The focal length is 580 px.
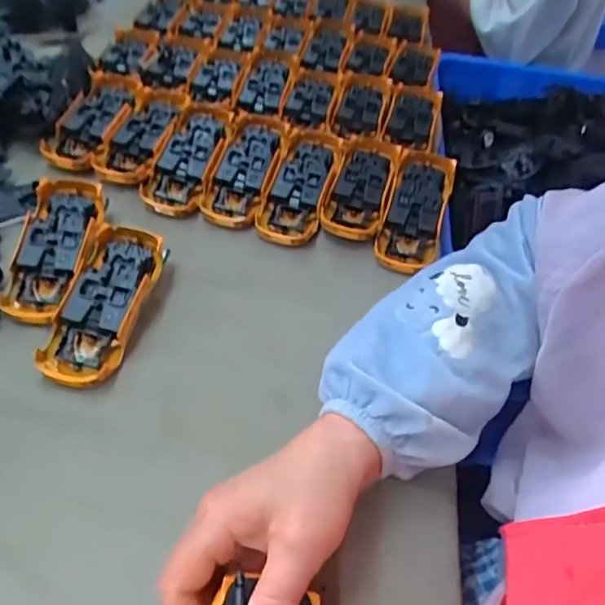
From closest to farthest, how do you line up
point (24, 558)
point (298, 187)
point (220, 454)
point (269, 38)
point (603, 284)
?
1. point (603, 284)
2. point (24, 558)
3. point (220, 454)
4. point (298, 187)
5. point (269, 38)

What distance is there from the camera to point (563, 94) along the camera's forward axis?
0.728 metres

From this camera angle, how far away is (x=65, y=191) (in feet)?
1.595

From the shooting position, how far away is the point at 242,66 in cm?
66.2

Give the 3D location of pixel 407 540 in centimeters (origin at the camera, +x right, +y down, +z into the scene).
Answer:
(6.1, 13.8, 33.8)

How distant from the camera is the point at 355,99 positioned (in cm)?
63.8

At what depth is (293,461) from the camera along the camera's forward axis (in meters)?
0.306

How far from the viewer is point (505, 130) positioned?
674mm

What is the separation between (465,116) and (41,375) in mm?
534

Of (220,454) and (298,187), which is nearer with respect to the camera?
(220,454)

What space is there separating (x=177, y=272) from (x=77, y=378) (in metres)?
0.122

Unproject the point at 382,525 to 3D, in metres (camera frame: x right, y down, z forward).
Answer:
(0.047, 0.130, 0.337)

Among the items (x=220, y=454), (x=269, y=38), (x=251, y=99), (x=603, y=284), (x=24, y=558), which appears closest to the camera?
(x=603, y=284)

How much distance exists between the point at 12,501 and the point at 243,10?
0.671m

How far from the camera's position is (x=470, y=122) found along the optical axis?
0.679 m

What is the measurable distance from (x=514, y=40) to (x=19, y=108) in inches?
24.41

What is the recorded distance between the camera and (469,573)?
0.448 metres

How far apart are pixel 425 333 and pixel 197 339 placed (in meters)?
0.181

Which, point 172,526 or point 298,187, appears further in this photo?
point 298,187

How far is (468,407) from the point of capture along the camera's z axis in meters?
0.341

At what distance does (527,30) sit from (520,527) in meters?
0.721

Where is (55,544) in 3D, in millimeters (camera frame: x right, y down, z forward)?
(-140, 137, 328)

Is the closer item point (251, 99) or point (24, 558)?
point (24, 558)
